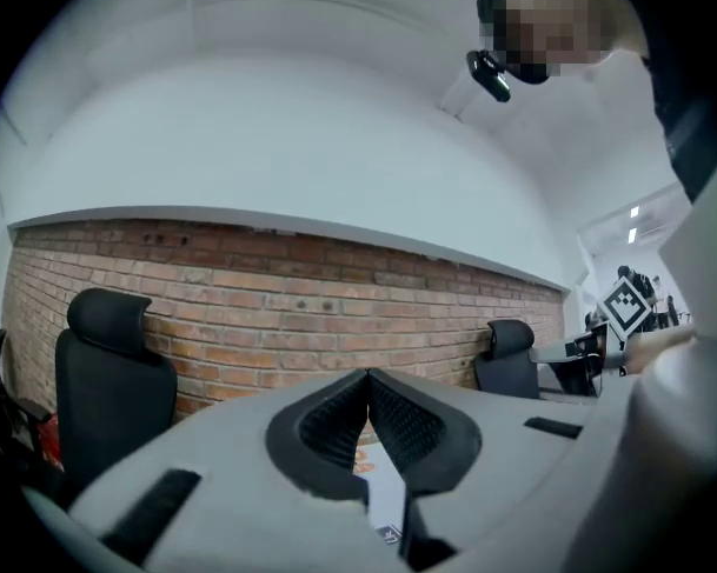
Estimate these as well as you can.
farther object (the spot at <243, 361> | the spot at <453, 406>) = spot at <243, 361>
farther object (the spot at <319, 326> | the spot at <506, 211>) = spot at <506, 211>
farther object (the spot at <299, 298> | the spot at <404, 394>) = spot at <299, 298>
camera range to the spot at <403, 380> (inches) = 3.6
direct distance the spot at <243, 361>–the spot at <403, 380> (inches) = 22.0
